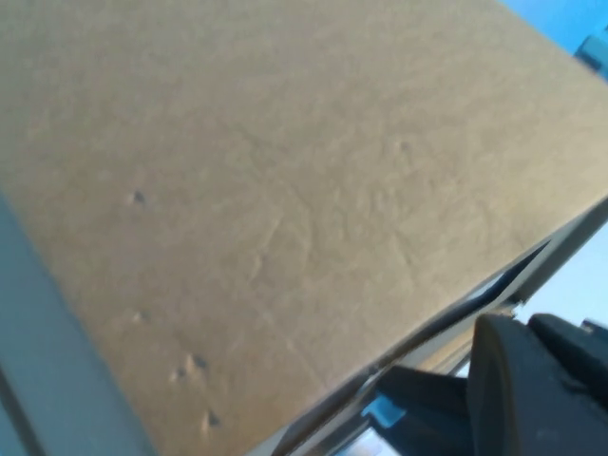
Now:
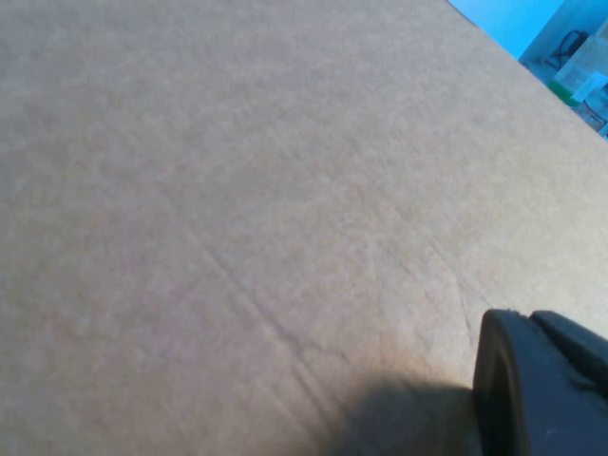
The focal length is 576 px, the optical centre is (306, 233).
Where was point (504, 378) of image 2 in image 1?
on the gripper
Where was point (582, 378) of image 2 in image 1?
on the gripper
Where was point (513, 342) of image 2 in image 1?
on the gripper
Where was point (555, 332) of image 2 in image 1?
on the gripper
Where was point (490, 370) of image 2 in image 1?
on the gripper
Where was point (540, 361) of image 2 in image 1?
on the gripper
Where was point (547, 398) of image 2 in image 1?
on the gripper
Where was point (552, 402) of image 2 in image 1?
on the gripper
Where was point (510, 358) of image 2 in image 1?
on the gripper
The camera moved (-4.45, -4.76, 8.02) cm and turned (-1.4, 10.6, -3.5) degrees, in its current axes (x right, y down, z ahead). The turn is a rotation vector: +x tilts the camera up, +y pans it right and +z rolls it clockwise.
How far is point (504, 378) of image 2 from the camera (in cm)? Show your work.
Match in image 1: it moves with the camera, so can't triangulate
Depth by eye ≈ 9.6 cm
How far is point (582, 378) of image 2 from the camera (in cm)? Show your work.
Match in image 1: it moves with the camera, so can't triangulate
Depth by eye ≈ 9.0 cm
